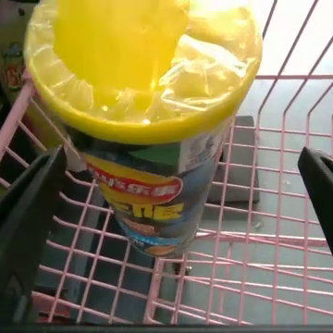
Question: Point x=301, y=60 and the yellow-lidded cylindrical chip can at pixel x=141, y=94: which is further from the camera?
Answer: I'd go with point x=301, y=60.

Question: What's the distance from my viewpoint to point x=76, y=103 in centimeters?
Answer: I'd estimate 8.0 cm.

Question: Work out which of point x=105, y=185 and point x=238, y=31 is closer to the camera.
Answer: Point x=238, y=31 is closest.

